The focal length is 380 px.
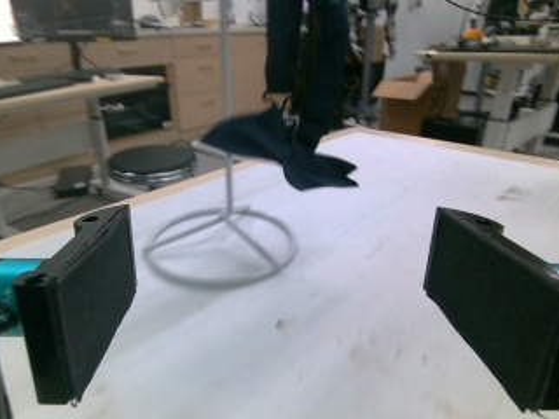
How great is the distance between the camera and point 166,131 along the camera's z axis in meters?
2.83

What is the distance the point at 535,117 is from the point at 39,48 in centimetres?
282.9

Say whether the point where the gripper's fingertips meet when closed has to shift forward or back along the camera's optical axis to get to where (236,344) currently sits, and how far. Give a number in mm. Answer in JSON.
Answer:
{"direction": "forward", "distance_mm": 123}

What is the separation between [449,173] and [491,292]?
48.5cm

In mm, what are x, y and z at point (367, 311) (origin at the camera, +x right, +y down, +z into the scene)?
(61, 71, 271)

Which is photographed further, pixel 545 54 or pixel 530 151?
pixel 530 151

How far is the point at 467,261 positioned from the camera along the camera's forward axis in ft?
0.29

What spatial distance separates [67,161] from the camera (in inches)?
90.94

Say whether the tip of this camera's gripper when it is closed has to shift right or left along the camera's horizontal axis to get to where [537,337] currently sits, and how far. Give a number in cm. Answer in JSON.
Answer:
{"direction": "right", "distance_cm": 4.6}

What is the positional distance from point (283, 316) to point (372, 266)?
99mm

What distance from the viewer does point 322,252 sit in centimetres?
34.1

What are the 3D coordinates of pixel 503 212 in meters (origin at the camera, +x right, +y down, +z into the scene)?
(0.234, 0.003, 0.421)

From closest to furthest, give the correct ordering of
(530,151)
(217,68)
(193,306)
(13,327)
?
1. (13,327)
2. (193,306)
3. (530,151)
4. (217,68)

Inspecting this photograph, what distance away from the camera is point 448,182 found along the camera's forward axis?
49.6 cm

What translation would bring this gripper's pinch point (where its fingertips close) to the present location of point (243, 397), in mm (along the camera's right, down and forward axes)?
(-18, 94, 89)

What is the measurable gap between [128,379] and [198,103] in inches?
116.60

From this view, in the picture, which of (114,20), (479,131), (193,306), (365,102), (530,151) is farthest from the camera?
(365,102)

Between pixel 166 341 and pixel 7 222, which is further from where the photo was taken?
pixel 7 222

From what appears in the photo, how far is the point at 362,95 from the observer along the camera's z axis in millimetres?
3757

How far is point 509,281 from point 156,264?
280 millimetres

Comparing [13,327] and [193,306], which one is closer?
[13,327]

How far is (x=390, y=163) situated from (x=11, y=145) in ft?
5.31

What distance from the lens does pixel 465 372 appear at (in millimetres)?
225

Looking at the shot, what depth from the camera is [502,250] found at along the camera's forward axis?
0.08 metres

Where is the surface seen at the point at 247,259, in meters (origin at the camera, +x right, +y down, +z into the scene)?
(-0.028, 0.043, 0.326)

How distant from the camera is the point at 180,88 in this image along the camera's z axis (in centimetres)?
278.5

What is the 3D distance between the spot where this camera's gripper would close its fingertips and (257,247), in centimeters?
21.7
